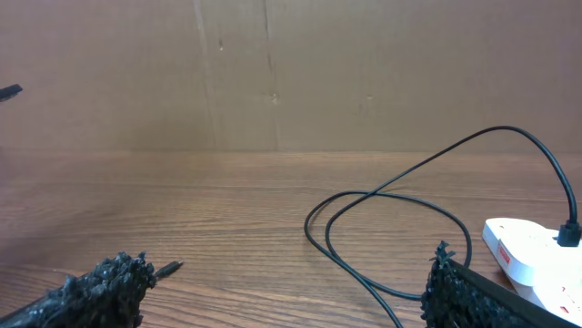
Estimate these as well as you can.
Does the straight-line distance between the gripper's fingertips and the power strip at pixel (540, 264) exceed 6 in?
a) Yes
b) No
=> a) Yes
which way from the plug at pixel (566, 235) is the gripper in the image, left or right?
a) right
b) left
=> b) left
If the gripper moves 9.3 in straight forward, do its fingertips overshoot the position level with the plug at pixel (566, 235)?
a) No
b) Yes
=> b) Yes
